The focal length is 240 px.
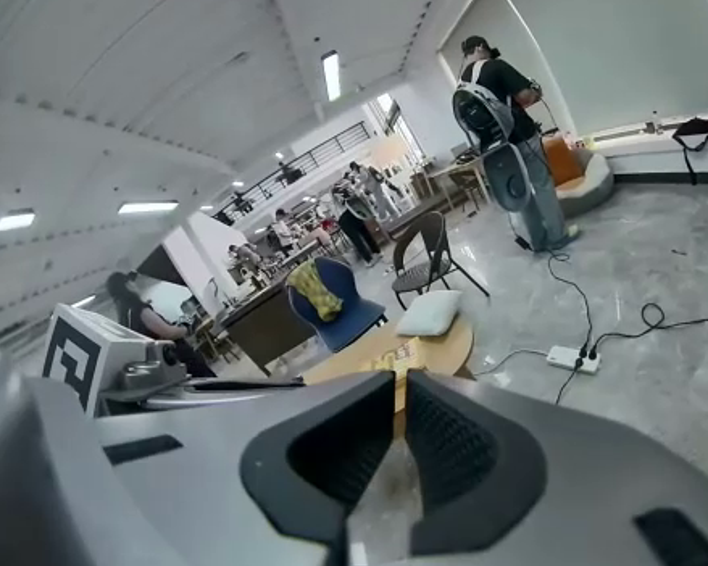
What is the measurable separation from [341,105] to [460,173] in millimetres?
2704

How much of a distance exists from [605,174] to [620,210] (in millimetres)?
401

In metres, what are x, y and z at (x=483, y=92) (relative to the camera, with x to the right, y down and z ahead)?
(0.673, -1.053, 0.977)

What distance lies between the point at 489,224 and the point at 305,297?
2.212 metres

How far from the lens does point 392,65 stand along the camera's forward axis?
341.0cm

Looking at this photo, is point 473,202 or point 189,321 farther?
point 189,321

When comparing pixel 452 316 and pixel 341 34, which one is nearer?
pixel 452 316

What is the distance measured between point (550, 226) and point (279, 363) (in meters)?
3.016

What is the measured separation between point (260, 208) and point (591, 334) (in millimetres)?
5784

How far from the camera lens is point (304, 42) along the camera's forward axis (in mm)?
2076

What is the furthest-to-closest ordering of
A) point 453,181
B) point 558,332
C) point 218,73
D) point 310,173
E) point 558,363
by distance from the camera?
point 310,173, point 453,181, point 218,73, point 558,332, point 558,363

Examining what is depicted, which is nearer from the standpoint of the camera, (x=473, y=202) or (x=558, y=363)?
(x=558, y=363)

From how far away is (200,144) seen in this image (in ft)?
10.497

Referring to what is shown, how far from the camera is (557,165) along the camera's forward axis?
1642 millimetres

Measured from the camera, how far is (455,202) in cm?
395.7

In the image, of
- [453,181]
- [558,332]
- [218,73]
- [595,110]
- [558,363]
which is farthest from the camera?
[453,181]

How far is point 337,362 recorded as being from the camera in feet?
3.609

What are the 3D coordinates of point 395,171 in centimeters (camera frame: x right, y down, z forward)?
(85.6, -242.2, 490.2)

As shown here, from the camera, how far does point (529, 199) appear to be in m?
1.268

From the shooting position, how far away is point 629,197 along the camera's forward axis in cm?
111.7

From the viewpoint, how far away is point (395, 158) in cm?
482.6

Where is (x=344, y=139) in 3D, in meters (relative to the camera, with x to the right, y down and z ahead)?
(-0.309, -3.120, 4.853)

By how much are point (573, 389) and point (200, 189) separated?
6006 millimetres
